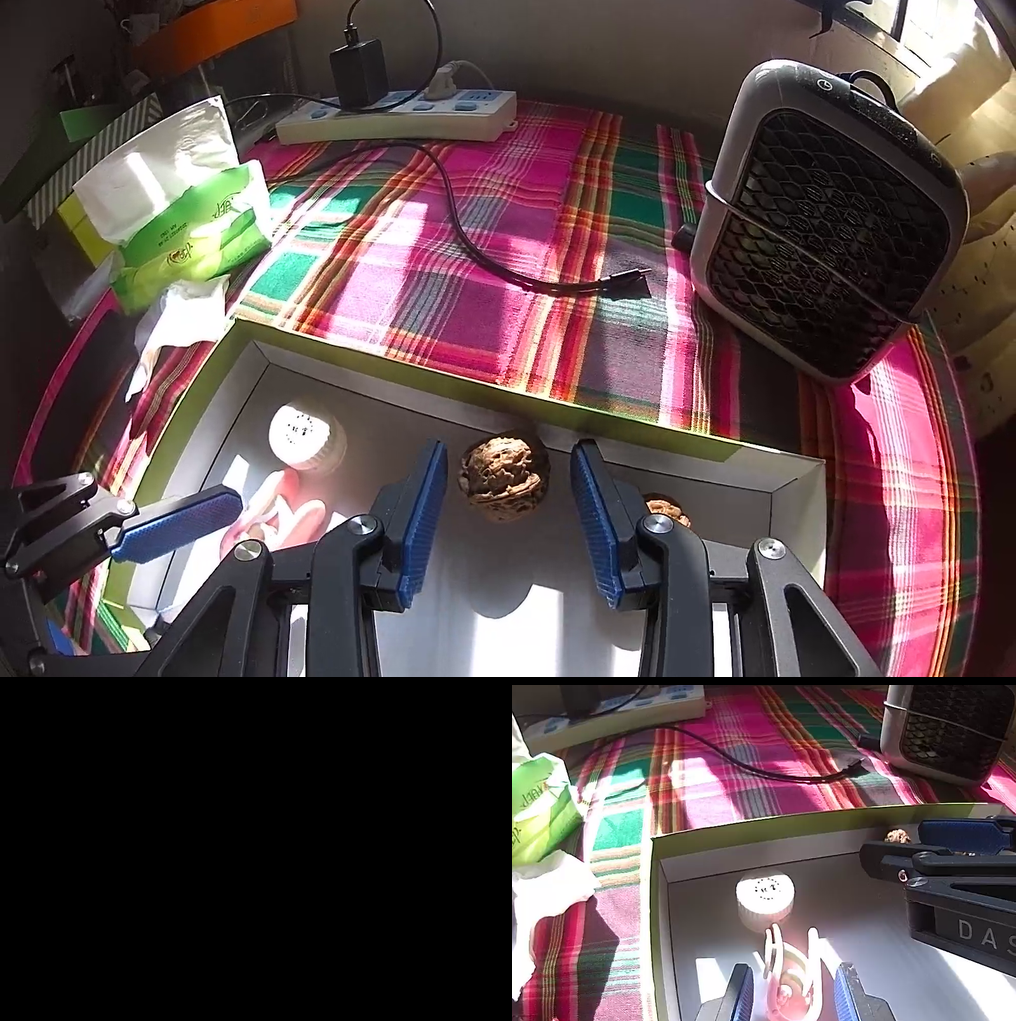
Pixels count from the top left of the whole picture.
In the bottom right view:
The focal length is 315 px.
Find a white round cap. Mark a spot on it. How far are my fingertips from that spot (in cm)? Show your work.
Where the fingertips would meet: at (792, 974), depth ≈ 13.1 cm
White round cap: at (764, 899), depth ≈ 14.2 cm
Forward = object depth - fingertip depth = 14.2 - 13.1 = 1.1 cm
Right of the fingertips ≈ -1.2 cm
Down from the fingertips ≈ -3.2 cm
Distance = √(forward² + right² + down²) = √(1.1² + (-1.2)² + (-3.2)²) = 3.6 cm
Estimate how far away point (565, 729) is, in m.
0.252
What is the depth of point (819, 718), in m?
0.328
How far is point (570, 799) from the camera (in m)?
0.170
